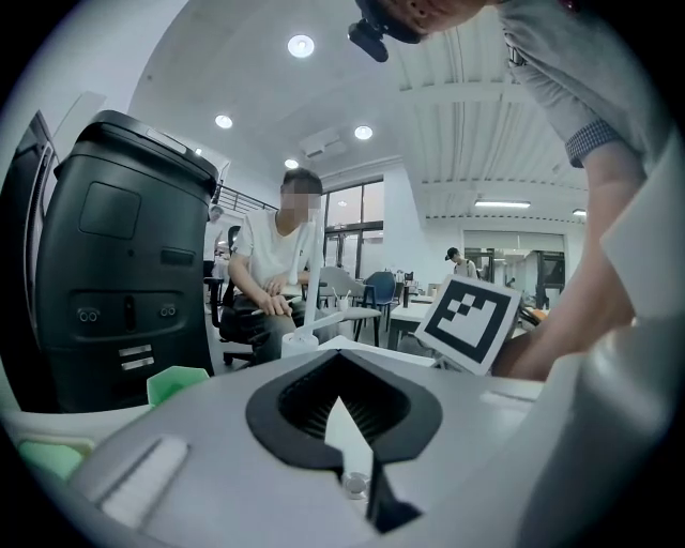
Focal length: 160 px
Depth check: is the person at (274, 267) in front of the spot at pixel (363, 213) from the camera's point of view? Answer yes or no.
Yes

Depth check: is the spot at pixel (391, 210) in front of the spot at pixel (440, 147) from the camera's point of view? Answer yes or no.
No

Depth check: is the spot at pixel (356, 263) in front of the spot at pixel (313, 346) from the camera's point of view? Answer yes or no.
No

